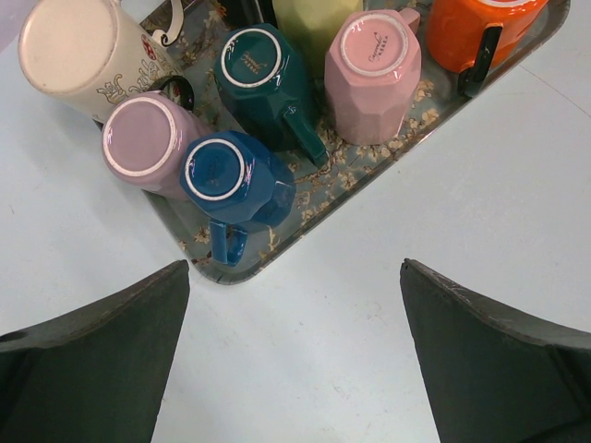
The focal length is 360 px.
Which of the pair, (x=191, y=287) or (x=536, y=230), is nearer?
(x=536, y=230)

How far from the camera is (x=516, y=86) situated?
13.70 inches

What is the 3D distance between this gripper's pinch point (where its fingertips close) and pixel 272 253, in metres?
0.221

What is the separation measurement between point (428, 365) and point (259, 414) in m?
0.296

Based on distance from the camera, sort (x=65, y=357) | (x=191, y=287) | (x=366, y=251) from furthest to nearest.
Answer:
(x=191, y=287) > (x=366, y=251) > (x=65, y=357)

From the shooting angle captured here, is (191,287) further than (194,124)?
Yes

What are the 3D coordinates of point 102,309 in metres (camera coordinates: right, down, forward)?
(-0.051, 0.022, 0.093)

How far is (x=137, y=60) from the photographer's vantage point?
0.319 metres

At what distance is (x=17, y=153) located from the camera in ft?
1.442

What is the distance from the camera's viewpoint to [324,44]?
12.42 inches

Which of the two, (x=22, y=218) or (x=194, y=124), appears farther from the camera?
(x=22, y=218)

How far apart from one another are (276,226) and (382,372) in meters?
0.177

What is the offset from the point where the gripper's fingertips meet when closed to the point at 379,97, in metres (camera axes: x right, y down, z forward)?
(0.062, -0.112, 0.119)

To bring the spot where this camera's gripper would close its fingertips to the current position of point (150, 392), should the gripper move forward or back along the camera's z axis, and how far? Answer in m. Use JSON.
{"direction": "back", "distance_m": 0.039}

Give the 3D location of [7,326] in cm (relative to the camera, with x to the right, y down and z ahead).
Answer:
(-34.2, 12.0, 42.0)

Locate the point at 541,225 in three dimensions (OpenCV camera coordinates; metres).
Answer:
(0.227, 0.001, 0.335)

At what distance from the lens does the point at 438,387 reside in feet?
0.362

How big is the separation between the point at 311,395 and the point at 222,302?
130 millimetres

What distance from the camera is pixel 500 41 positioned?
300 mm

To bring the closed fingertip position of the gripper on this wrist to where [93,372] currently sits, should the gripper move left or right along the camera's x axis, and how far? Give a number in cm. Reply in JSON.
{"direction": "left", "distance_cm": 4.4}

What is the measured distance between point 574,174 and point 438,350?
321mm

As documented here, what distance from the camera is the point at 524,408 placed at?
0.068 metres

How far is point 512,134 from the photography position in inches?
13.59

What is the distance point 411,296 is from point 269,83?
0.198 metres

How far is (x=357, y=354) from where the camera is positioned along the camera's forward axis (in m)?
0.352

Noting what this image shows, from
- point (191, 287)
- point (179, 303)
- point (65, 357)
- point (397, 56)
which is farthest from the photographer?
point (191, 287)

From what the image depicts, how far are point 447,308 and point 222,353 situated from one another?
31.8cm
